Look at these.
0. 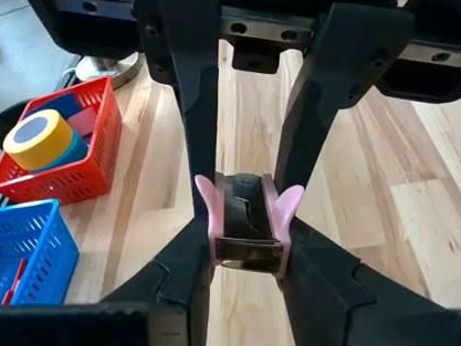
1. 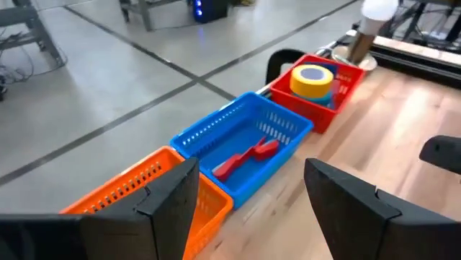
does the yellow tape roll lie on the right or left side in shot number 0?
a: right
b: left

b

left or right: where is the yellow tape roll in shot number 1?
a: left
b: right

b

